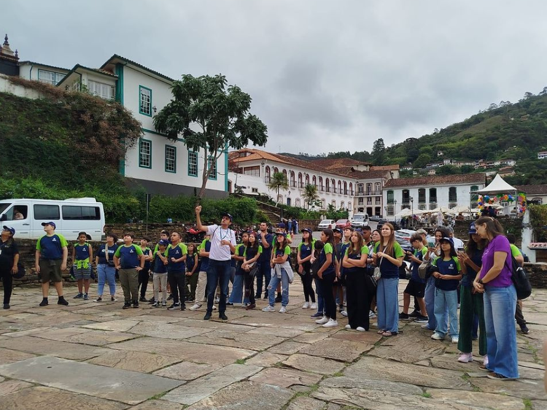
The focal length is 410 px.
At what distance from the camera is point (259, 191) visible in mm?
49568

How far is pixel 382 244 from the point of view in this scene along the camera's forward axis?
653cm

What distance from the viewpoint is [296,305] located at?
920cm

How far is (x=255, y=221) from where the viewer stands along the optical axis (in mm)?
30645

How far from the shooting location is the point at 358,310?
6.65m

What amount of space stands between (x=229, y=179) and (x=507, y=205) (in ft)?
86.3

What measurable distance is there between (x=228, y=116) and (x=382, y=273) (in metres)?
21.7

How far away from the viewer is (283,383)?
4074 mm

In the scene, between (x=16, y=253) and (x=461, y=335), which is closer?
(x=461, y=335)

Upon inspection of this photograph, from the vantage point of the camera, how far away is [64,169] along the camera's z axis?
69.2 ft

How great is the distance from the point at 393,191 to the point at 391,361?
64.1m

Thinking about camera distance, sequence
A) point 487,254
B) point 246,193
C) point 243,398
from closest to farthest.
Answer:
point 243,398, point 487,254, point 246,193

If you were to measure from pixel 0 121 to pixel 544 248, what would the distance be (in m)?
28.1

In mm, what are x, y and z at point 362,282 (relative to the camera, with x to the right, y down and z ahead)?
(1402, 1213, 6500)

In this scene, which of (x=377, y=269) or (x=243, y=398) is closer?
(x=243, y=398)

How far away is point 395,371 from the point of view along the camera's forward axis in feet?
15.2

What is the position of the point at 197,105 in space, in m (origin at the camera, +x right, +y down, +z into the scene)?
(-4.67, -6.08, 25.36)

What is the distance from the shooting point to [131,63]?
25.1m

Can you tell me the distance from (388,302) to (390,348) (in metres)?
0.87

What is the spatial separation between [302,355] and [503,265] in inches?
99.4

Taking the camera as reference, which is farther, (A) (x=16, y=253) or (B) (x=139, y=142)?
(B) (x=139, y=142)

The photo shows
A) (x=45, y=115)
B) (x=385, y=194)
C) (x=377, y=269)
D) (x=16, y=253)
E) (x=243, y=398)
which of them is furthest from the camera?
(x=385, y=194)

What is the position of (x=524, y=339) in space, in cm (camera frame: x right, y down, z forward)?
(384, 205, 631)
